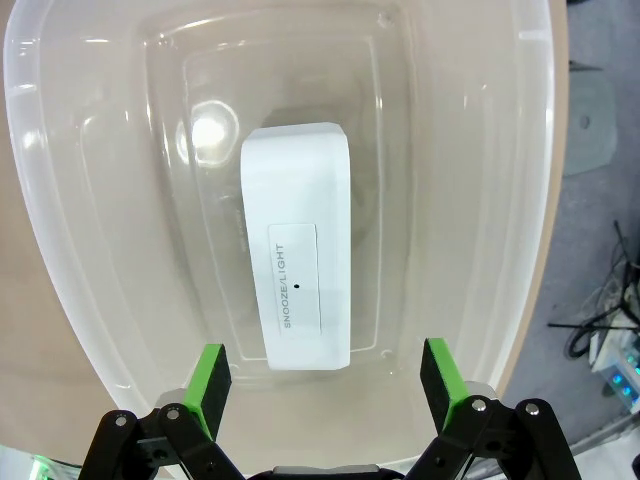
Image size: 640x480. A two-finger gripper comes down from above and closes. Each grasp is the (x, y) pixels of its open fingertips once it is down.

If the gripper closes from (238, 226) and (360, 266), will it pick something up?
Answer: Yes

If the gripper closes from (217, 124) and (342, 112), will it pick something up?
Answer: No

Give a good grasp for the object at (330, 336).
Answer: [[239, 252], [363, 244]]

